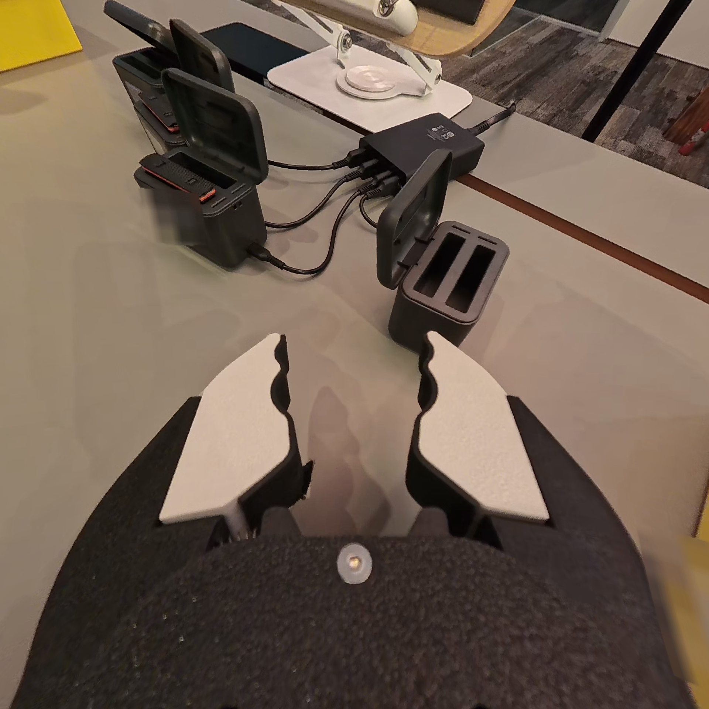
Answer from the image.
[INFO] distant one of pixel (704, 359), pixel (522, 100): pixel (522, 100)
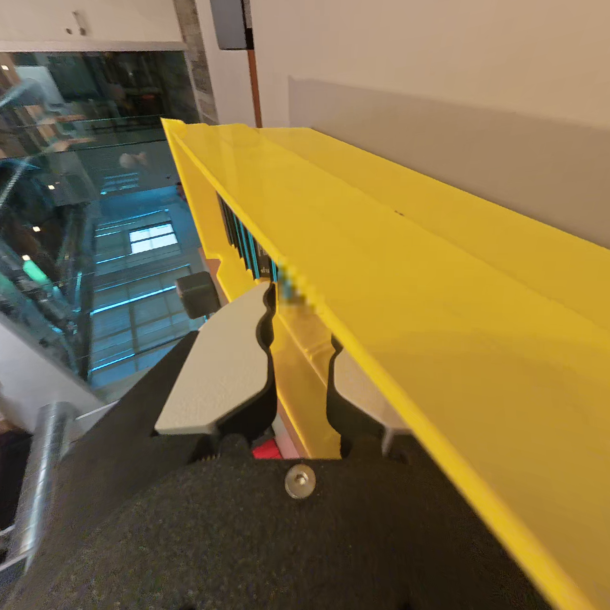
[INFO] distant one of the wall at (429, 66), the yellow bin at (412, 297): wall
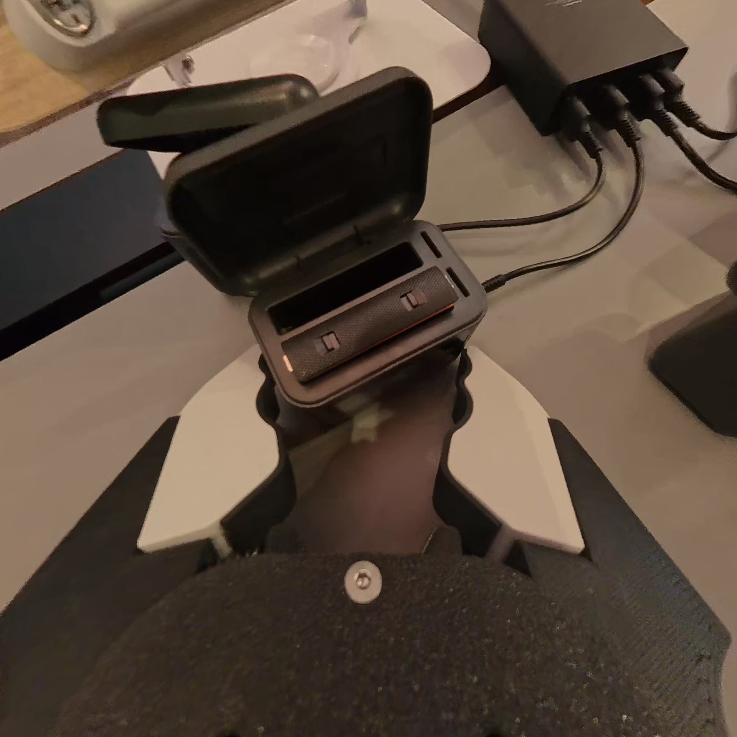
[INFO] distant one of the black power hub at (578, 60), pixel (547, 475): black power hub at (578, 60)
